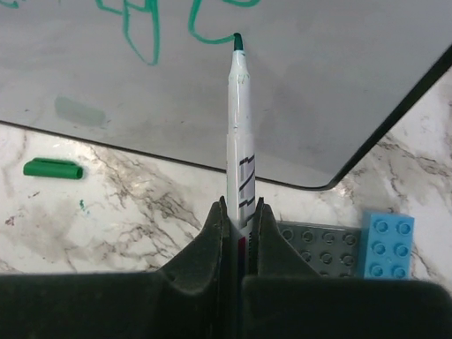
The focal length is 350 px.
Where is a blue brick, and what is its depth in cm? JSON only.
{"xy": [387, 234], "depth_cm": 24.6}
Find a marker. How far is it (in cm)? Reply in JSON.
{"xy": [239, 131], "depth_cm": 11.9}
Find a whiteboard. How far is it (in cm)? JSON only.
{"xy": [104, 47], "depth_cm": 15.0}
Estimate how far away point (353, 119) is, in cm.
16.2
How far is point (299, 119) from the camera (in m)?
0.172
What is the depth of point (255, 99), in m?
0.162
